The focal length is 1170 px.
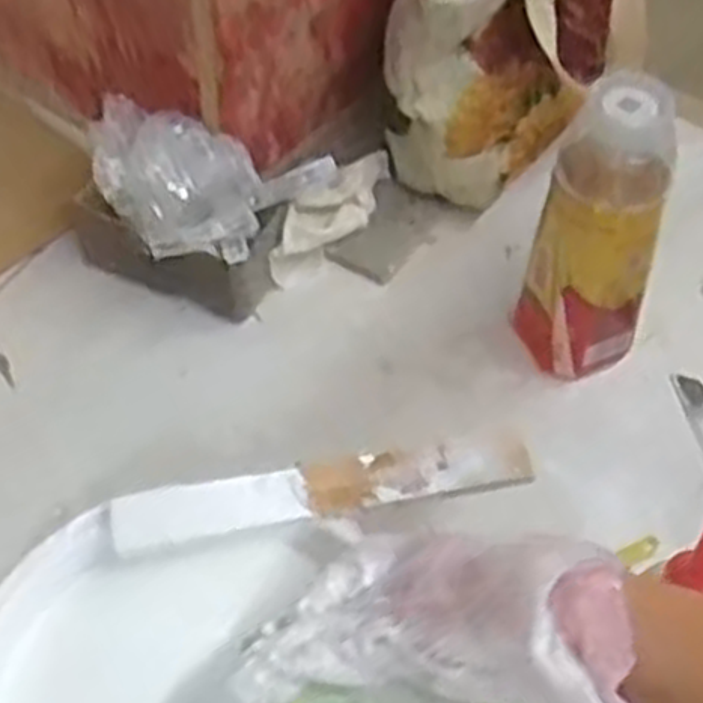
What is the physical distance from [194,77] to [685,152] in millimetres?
368

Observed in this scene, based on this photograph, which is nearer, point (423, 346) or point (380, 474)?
point (380, 474)

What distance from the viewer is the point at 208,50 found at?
693mm

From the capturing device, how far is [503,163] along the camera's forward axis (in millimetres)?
790

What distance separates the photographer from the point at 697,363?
2.411ft

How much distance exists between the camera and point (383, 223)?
79.4cm

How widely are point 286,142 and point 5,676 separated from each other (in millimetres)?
421

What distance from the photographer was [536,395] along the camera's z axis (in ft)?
2.340

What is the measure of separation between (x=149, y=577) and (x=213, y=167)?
28.3 centimetres

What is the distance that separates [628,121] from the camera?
60.7 cm

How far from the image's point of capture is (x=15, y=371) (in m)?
0.716

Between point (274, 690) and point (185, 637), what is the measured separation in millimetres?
103

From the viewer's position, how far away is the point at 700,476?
68.3cm

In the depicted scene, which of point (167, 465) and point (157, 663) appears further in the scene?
point (167, 465)

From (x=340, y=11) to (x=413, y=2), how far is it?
8.7cm

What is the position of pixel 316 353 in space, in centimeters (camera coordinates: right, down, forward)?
(-2.1, 0.1, 72.8)

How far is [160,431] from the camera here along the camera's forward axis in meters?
0.693

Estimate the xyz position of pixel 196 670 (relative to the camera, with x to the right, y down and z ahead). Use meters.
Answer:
(-0.069, 0.143, 0.513)

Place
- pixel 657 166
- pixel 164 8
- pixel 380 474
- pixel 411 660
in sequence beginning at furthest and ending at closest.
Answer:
pixel 164 8
pixel 657 166
pixel 380 474
pixel 411 660

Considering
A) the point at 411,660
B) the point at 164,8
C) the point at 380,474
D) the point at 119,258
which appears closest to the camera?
the point at 411,660

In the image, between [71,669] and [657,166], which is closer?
[71,669]

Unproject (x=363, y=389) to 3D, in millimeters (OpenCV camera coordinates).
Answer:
(7, 23, 711)

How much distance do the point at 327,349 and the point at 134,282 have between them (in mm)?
138
